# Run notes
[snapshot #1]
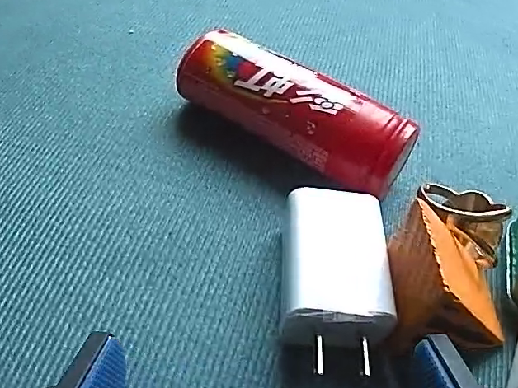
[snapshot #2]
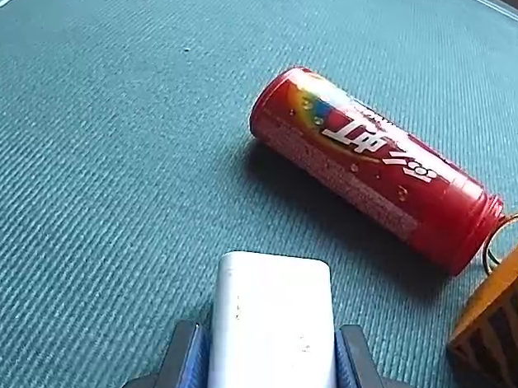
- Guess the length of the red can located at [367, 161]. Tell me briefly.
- Approximately 0.089 m.
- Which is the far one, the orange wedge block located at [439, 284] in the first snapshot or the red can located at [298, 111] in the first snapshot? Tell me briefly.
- The red can is deeper.
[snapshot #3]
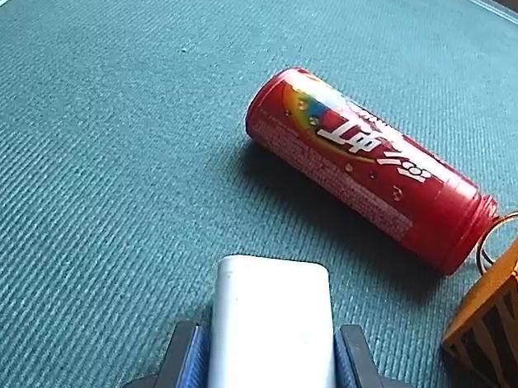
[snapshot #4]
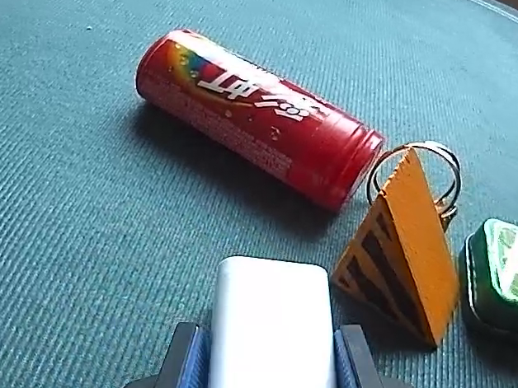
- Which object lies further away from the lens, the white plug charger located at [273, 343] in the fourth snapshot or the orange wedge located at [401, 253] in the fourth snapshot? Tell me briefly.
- The orange wedge.
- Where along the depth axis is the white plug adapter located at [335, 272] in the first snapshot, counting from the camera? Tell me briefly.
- Close to 0.134 m.
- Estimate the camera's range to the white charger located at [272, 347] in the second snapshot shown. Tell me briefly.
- It's 0.110 m away.
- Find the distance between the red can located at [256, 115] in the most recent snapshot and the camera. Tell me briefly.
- I'd say 0.168 m.
